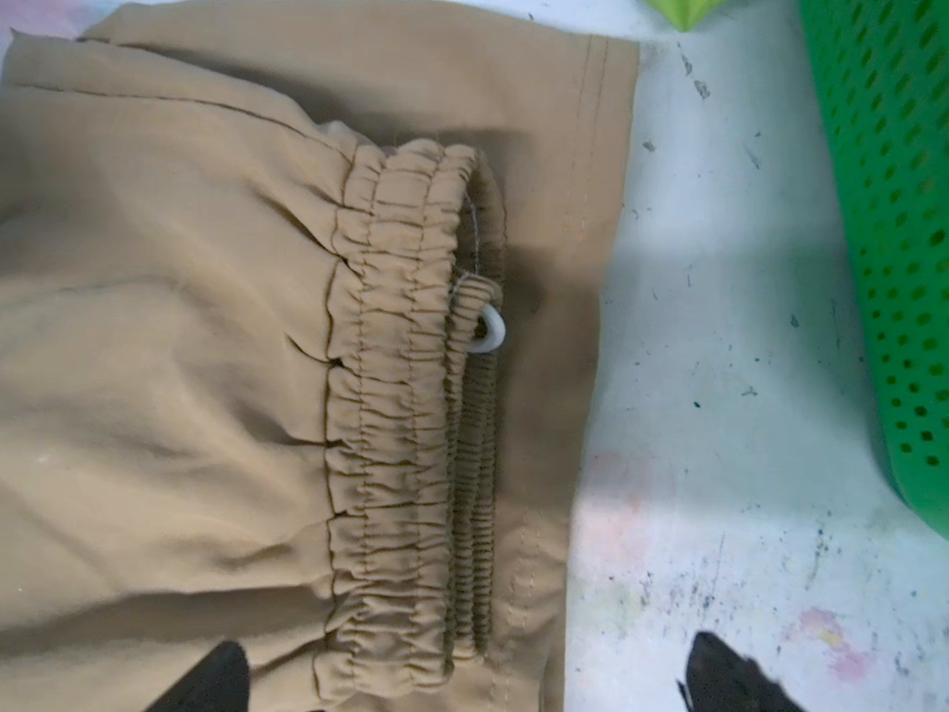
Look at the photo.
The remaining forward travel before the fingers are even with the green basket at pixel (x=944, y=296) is 2.4 inches.
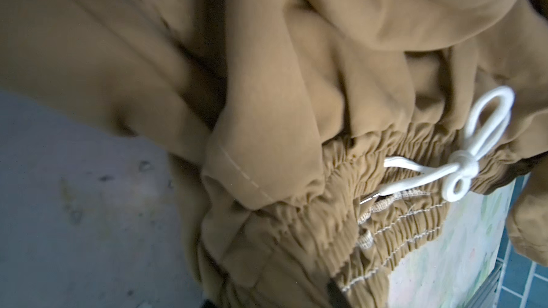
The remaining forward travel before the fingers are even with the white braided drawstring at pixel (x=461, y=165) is 2.4 inches.
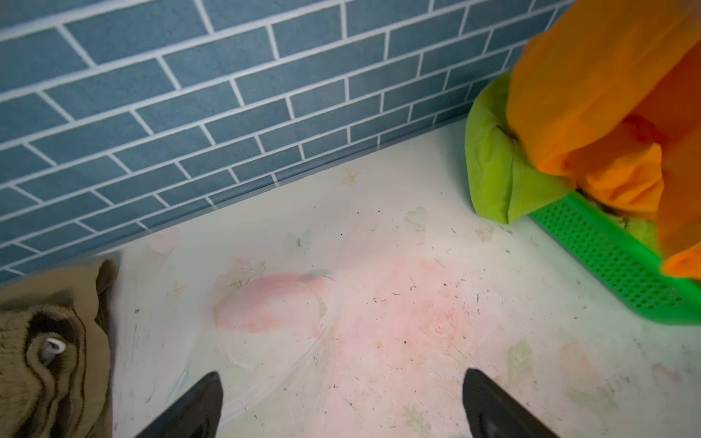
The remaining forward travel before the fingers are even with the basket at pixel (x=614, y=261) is 7.1 inches.
